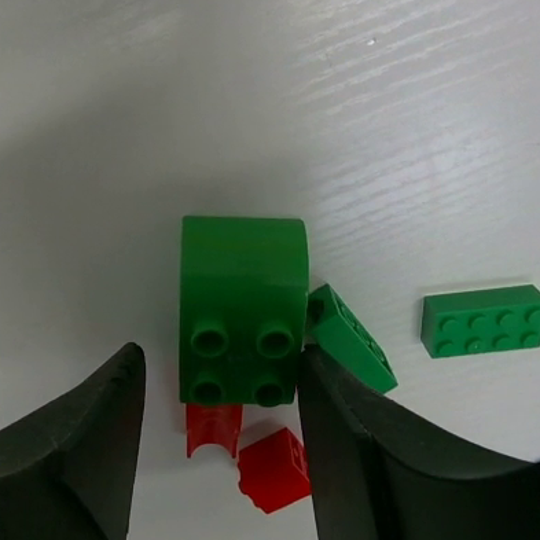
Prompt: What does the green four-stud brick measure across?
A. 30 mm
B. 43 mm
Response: A

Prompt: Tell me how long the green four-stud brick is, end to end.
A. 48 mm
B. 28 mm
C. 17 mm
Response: A

